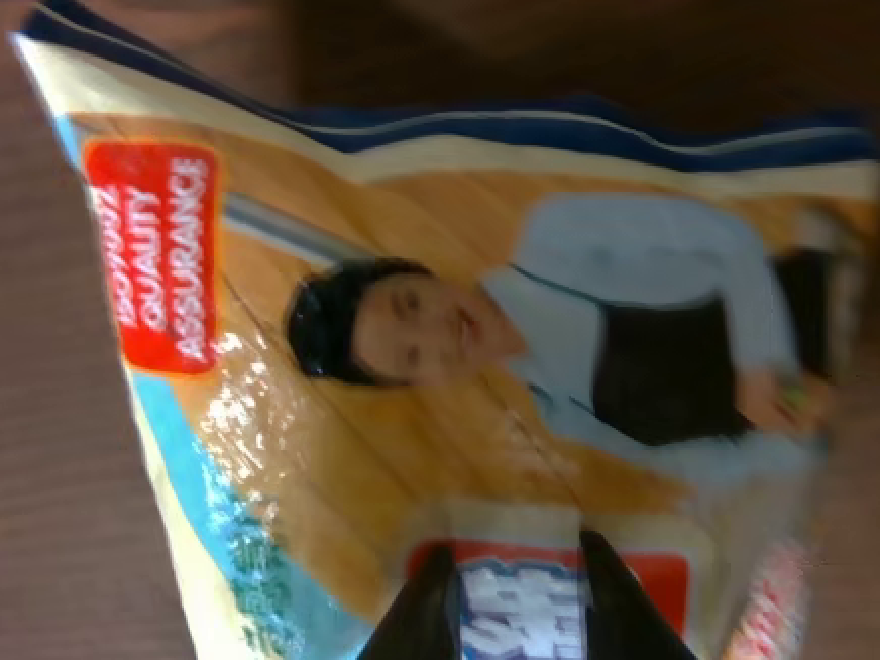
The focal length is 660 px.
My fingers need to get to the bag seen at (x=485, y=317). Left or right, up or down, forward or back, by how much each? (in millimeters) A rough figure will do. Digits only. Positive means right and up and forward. -2, 39, 11
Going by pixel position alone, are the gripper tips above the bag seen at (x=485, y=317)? no
